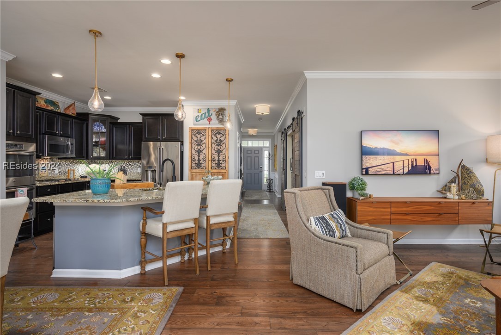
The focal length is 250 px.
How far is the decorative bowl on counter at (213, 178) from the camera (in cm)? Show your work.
Edge pixels: (205, 182), (221, 176)
Actual size: about 29.1 cm
Size in pixels = sqrt((221 - 205)^2 + (182 - 176)^2) = 17 px
Distance from the camera = focal length * actual size / size in pixels = 250 * 29.1 / 17 = 427.9 cm
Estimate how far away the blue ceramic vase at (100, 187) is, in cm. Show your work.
Edge pixels: (89, 186), (110, 186)
Actual size: about 23.8 cm
Size in pixels = 110 - 89 = 21 px
Distance from the camera = focal length * actual size / size in pixels = 250 * 23.8 / 21 = 283.3 cm
